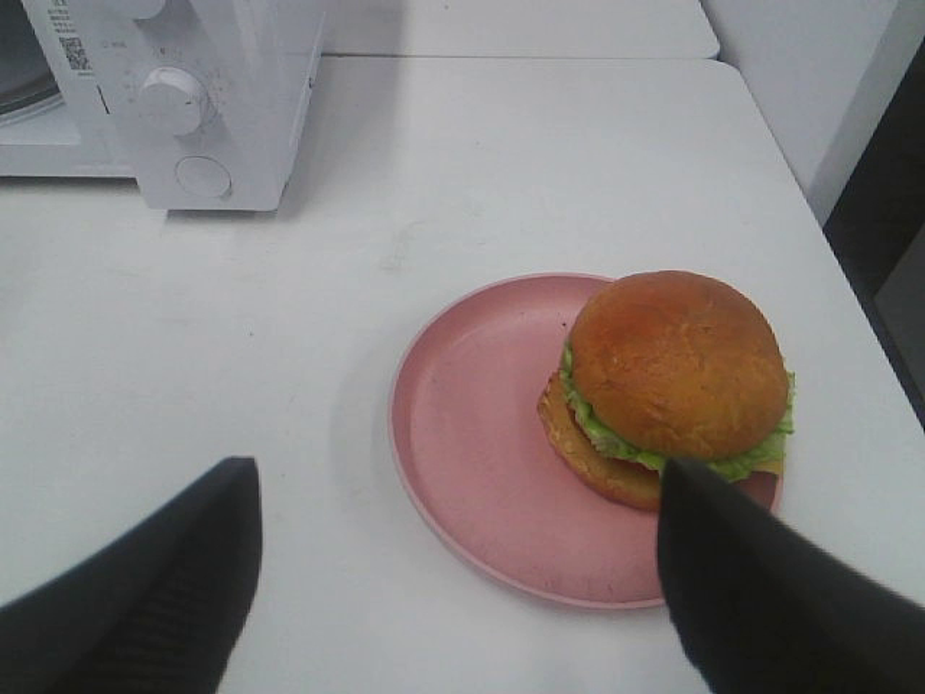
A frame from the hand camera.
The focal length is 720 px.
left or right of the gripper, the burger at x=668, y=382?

right

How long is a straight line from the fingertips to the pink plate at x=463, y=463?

27.5 cm

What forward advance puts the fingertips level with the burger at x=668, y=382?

18.1 cm

